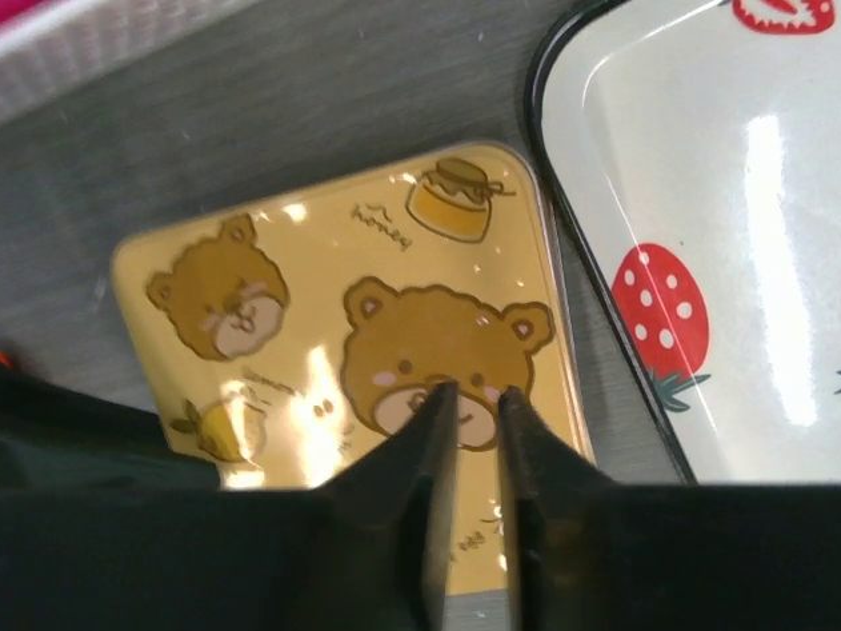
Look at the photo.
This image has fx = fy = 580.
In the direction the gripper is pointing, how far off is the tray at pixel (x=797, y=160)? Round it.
12 centimeters more.

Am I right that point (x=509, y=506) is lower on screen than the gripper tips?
Yes.

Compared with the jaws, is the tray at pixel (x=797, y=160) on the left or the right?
Looks like right.

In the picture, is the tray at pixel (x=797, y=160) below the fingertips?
No.

